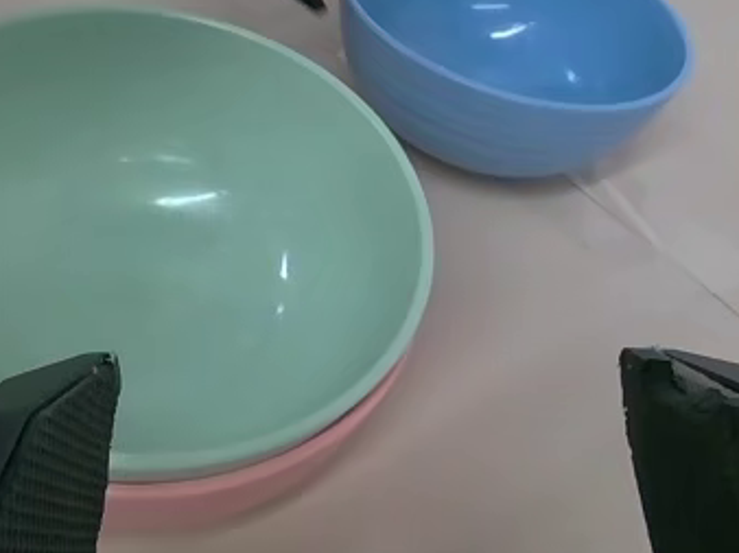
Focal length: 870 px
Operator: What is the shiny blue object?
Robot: It is a blue bowl with faint ridges on its outside.
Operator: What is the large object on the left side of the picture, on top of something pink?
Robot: A pale green bowl
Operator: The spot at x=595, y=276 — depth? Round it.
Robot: 0.32 m
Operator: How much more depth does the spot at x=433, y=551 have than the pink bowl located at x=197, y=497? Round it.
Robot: 0.04 m
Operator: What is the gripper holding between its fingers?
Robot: Nothing; its fingers are open
